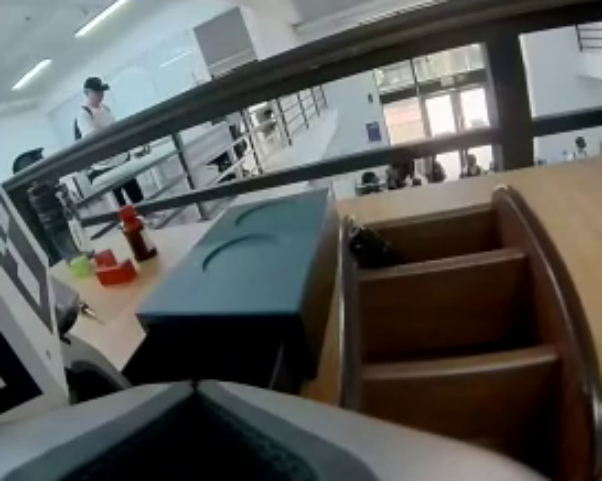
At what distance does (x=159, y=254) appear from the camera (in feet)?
1.848

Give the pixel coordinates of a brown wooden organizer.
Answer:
[473, 310]

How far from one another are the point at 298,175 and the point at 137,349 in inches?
20.96

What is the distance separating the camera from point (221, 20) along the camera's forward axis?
4407 millimetres

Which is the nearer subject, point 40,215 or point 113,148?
point 40,215

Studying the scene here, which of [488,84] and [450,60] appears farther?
[450,60]

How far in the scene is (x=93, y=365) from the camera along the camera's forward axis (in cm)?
16.7

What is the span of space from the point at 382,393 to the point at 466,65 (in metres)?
6.950

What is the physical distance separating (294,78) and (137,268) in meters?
0.452

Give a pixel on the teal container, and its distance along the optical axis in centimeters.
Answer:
[241,274], 29.2 centimeters

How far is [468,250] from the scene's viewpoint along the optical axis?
21.2cm

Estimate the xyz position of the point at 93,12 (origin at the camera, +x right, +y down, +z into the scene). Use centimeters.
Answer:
(-294.8, -358.2, 374.4)

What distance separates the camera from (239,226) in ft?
1.303

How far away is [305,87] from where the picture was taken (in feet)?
1.967

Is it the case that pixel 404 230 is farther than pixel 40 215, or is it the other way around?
pixel 40 215

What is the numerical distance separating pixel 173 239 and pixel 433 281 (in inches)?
21.39

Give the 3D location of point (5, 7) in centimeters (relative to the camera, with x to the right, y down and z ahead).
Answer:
(-365.2, -316.4, 261.1)

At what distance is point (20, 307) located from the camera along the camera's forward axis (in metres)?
0.077

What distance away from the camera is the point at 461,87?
5.724 m
